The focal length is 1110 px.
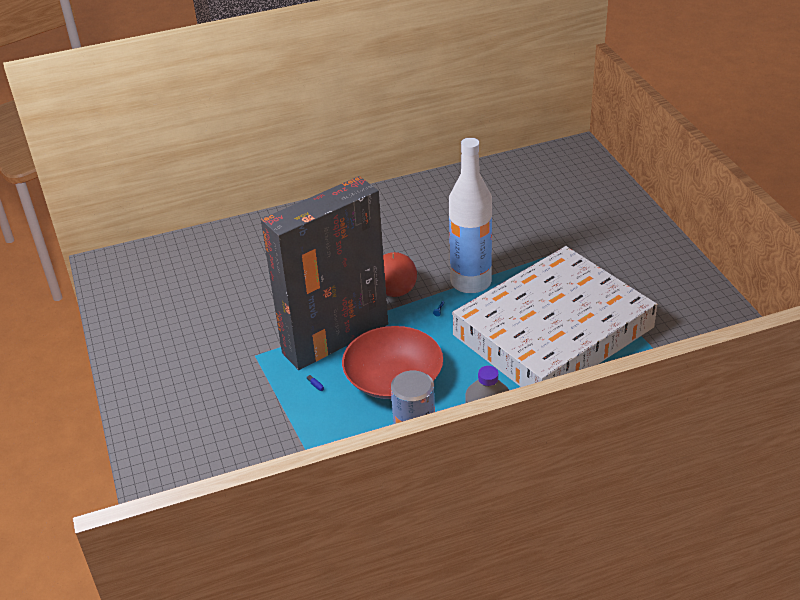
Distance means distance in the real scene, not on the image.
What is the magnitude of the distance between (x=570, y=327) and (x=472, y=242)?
23.5cm

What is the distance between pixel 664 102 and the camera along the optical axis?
211.0 centimetres

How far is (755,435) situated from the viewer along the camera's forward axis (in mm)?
1396

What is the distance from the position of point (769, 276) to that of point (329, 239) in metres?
0.757

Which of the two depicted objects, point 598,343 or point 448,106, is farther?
point 448,106

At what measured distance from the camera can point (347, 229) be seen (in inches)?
70.55

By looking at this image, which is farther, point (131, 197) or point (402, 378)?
point (131, 197)

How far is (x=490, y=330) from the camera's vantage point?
1872 mm

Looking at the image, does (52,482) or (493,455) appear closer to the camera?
(493,455)

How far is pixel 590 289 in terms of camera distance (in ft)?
6.368

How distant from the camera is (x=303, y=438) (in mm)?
1780

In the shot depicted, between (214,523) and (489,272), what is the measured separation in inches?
38.77

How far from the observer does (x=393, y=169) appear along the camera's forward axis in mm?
2316

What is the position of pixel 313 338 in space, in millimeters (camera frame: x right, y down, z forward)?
(-147, 65, 1879)

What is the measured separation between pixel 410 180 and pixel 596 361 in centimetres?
65.3

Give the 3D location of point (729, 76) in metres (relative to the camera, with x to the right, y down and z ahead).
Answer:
(1.252, -0.849, 4.205)

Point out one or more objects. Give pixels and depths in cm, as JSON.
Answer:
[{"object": "box", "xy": [326, 270], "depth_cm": 181.2}]

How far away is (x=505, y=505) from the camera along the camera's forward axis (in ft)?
4.289
